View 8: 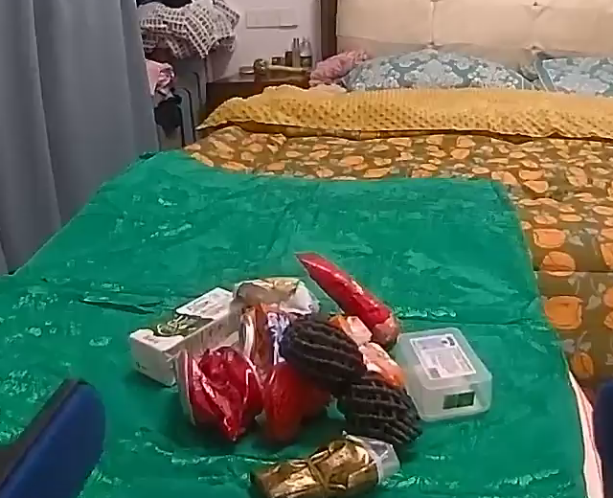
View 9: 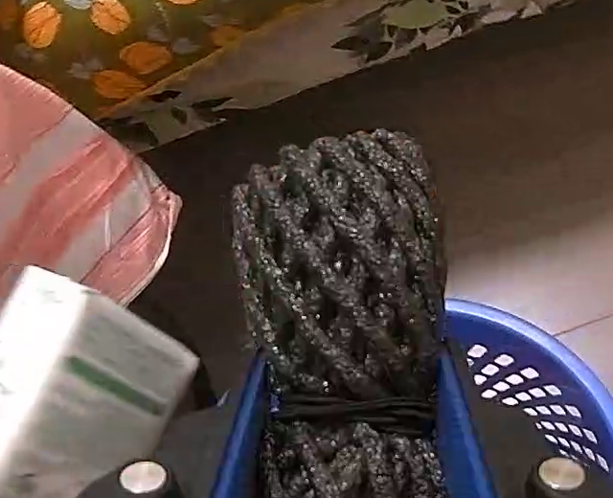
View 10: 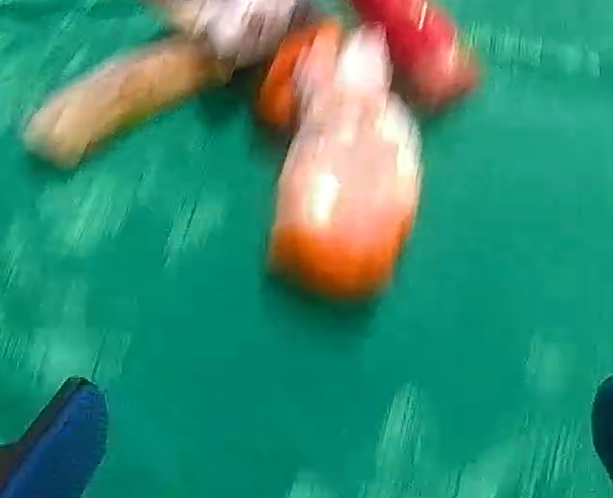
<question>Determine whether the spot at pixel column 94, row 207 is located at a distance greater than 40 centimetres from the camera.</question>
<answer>no</answer>
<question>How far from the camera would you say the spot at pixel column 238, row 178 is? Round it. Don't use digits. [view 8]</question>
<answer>one hundred three centimetres</answer>
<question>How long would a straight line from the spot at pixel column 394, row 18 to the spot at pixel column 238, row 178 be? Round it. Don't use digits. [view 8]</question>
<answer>one hundred sixty-six centimetres</answer>
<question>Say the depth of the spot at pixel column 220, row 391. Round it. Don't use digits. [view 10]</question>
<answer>sixteen centimetres</answer>
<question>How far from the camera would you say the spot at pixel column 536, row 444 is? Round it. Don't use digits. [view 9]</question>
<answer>eight centimetres</answer>
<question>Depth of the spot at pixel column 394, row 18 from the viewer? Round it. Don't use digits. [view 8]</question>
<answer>two hundred thirty-six centimetres</answer>
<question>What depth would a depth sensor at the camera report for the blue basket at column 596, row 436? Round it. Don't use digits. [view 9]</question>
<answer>twenty-seven centimetres</answer>
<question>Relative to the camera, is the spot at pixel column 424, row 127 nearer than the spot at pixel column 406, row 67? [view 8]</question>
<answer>yes</answer>
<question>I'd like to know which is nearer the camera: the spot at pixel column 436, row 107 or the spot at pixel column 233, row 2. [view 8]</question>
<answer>the spot at pixel column 436, row 107</answer>
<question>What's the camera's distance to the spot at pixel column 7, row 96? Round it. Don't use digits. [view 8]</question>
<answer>one hundred sixty-seven centimetres</answer>
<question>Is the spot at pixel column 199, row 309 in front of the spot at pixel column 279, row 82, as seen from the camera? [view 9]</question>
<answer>no</answer>
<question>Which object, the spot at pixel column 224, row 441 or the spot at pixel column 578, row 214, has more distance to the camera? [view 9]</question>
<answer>the spot at pixel column 578, row 214</answer>
